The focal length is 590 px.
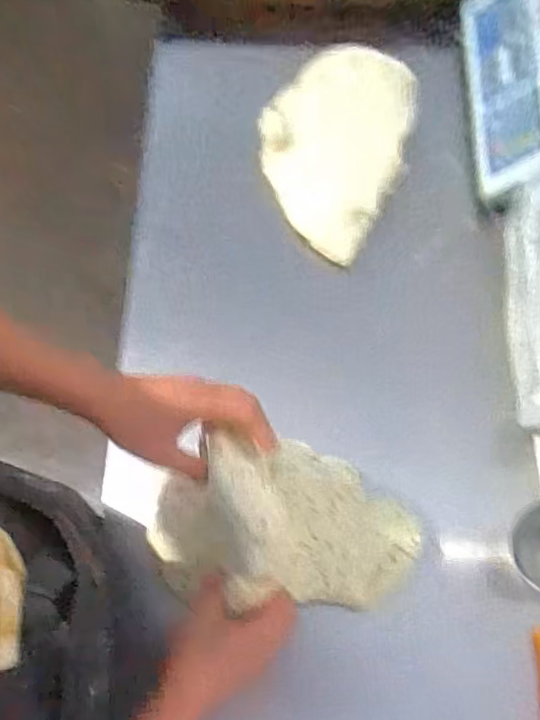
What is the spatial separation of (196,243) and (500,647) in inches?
27.27

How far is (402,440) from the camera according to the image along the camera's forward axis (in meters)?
0.86

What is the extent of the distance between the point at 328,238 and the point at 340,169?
10.6 centimetres

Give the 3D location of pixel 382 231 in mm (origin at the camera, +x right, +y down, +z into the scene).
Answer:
(163, -167, 915)

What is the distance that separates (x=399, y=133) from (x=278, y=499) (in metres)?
0.61

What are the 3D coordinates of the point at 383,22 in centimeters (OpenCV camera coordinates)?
(18.2, -49.8, 109.2)

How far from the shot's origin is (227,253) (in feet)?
3.08

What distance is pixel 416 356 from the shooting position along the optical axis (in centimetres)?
88.0

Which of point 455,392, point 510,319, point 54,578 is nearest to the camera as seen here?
point 54,578

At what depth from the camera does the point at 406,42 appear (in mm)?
1086

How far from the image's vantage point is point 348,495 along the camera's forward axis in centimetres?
67.3

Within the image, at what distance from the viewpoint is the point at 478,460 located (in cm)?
80.3

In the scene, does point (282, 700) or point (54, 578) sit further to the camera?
point (282, 700)

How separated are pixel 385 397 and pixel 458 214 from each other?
0.27 metres

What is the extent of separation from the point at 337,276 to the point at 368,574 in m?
0.46

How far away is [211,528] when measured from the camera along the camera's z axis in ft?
1.97

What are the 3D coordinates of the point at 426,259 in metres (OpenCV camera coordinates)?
(0.223, -0.126, 0.891)

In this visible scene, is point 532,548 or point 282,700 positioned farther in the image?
point 282,700

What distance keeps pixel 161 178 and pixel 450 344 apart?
18.34 inches

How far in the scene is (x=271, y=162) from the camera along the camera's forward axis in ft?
3.08

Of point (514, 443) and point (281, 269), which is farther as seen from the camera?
point (281, 269)

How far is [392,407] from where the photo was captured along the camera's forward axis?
2.874 ft

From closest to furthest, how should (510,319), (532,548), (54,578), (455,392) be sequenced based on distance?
(54,578) → (532,548) → (510,319) → (455,392)
